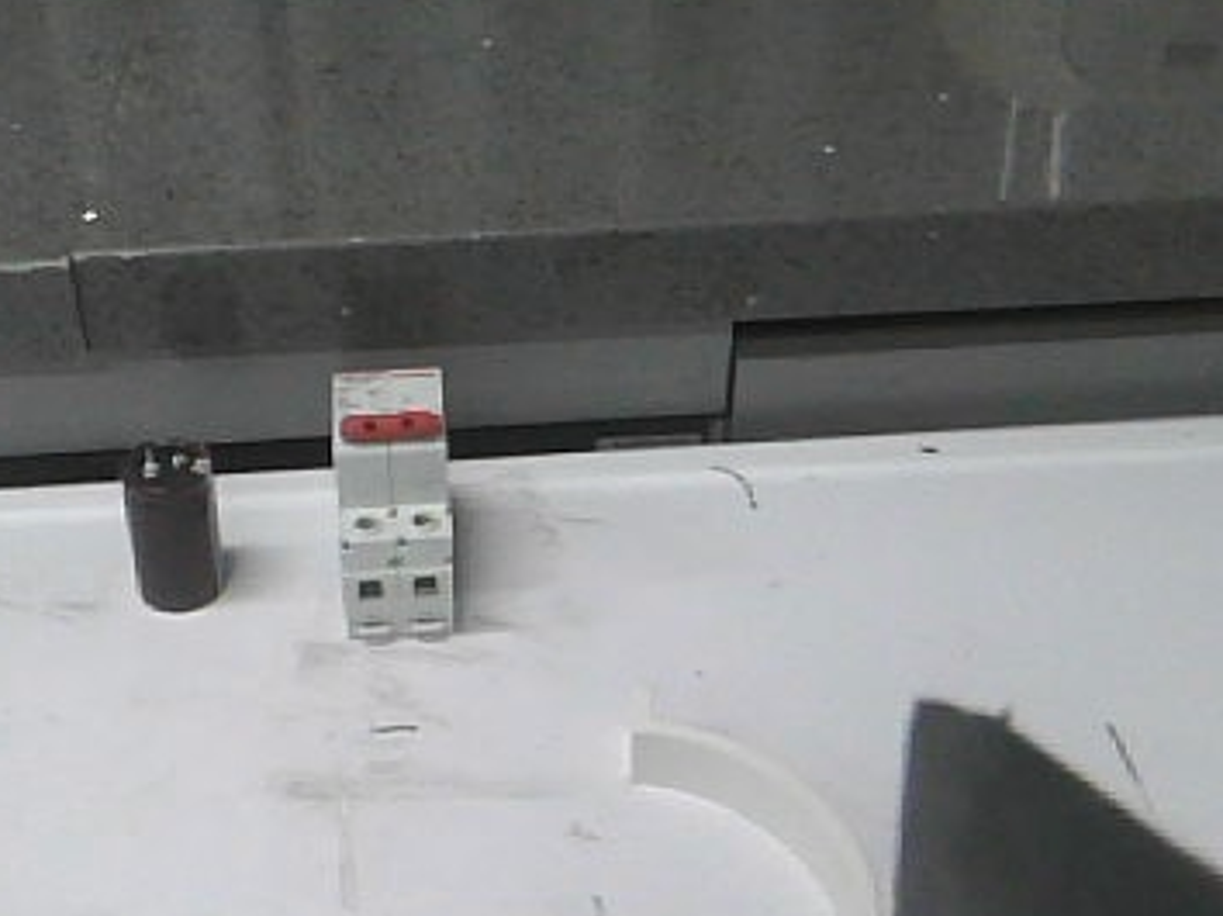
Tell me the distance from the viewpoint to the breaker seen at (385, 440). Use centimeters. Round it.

I'd say 52cm.

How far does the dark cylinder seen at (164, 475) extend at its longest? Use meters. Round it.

Somewhere around 0.06m.

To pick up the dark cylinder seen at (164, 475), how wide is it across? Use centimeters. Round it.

3cm, roughly.

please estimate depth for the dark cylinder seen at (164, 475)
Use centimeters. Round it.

The dark cylinder seen at (164, 475) sits about 54cm away.

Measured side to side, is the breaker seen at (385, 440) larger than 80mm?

no

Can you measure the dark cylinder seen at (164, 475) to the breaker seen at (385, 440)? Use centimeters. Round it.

Best guess: 7cm.

